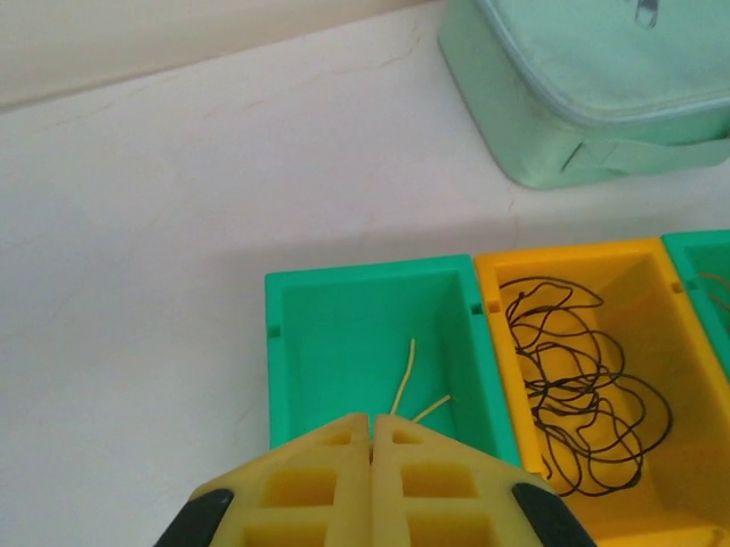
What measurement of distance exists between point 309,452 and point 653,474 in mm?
298

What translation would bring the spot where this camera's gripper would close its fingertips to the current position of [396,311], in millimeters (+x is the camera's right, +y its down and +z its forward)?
(19, -9, 201)

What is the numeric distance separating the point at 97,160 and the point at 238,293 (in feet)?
0.58

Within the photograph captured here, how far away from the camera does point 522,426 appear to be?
0.22 meters

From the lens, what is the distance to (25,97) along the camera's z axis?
40.7cm

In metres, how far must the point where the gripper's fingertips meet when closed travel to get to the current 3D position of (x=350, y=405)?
0.21

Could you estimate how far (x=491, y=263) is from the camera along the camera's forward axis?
0.26 meters

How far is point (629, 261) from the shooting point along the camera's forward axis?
0.28 meters

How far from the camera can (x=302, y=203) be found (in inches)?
14.31

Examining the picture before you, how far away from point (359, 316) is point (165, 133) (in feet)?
0.80

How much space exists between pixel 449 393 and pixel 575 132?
203 millimetres

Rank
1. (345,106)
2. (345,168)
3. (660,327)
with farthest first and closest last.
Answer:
(345,106) > (345,168) > (660,327)

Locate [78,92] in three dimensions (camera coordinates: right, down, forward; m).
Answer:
(-0.265, -0.166, 0.409)

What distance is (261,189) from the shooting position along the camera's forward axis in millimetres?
367

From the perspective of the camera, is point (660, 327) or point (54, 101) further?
point (54, 101)

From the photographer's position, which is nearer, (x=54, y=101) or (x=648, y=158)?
(x=648, y=158)

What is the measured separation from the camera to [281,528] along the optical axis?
5.9 centimetres

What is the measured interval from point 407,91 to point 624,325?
27.3cm

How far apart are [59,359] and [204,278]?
0.11 metres

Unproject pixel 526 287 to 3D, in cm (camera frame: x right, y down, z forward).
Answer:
(10.2, 0.9, 28.4)

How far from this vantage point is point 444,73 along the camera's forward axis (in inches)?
16.98

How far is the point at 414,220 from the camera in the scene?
362 millimetres

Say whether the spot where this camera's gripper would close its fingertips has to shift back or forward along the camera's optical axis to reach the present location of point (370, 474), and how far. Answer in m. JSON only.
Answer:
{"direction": "back", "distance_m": 0.027}

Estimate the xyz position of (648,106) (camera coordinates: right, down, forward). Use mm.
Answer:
(195, -115, 307)

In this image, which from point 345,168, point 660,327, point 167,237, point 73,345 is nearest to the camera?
point 660,327

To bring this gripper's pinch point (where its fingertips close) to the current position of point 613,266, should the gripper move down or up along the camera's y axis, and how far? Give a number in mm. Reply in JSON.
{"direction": "up", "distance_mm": 39}

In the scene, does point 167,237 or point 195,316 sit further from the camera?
point 167,237
